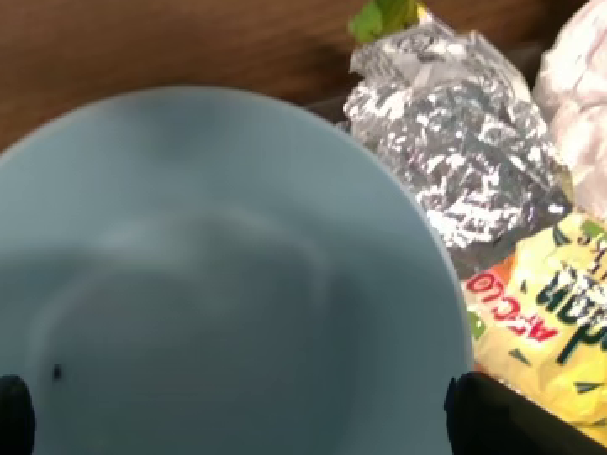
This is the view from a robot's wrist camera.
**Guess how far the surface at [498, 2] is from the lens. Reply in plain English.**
The surface at [498, 2] lies at roughly 21.5 cm from the camera.

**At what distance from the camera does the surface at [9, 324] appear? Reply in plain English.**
The surface at [9, 324] sits 13.0 cm from the camera.

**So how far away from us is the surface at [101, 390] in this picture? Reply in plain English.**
The surface at [101, 390] sits 14.4 cm from the camera.

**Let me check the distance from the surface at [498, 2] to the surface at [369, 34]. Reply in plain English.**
In the real scene, the surface at [498, 2] and the surface at [369, 34] are separated by 10.5 cm, point to point.

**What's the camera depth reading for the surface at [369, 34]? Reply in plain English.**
From the lens, the surface at [369, 34] is about 13.6 cm away.

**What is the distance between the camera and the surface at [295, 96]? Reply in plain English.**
Measured from the camera, the surface at [295, 96] is 19.3 cm away.

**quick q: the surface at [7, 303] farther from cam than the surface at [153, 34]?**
no

